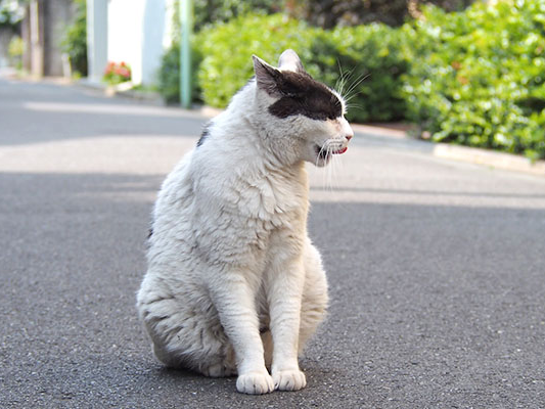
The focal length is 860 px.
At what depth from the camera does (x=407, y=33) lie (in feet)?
47.7

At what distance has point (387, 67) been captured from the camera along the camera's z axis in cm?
1577

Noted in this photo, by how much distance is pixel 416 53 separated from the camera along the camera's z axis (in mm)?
13028

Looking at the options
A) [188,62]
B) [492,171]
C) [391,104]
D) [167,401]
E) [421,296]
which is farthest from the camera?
[188,62]

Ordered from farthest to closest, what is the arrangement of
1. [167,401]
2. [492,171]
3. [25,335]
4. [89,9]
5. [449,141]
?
[89,9] > [449,141] > [492,171] > [25,335] > [167,401]

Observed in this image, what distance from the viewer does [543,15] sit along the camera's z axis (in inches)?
397

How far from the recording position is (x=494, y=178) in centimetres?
970

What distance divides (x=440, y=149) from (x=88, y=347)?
8.66 meters

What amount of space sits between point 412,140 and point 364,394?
9.99 meters

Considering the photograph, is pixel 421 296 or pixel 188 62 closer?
pixel 421 296

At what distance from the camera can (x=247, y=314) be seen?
3110 millimetres

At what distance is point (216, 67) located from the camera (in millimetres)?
18377

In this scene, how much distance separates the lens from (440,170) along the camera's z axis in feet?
33.8

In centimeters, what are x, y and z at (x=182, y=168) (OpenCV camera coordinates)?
(-36, -15, 343)

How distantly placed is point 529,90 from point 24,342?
779 cm

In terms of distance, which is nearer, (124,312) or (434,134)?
(124,312)

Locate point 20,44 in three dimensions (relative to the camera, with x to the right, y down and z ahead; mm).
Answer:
(-18863, -12001, 64018)

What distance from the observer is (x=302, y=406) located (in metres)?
3.04

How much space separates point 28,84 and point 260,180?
3510 cm

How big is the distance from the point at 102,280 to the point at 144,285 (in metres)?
1.83

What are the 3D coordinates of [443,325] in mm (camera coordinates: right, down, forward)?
(844, 599, 4245)

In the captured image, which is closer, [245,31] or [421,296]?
[421,296]

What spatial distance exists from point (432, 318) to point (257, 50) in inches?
479
